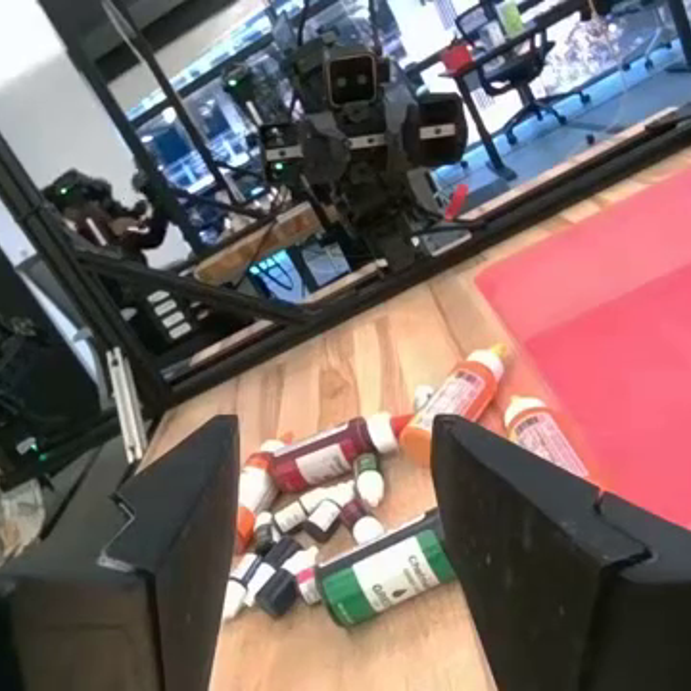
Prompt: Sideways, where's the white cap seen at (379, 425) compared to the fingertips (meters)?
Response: Right 0.053 meters.

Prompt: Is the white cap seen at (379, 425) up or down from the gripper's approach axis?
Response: Down.

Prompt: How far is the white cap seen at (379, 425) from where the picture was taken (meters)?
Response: 0.446 meters.

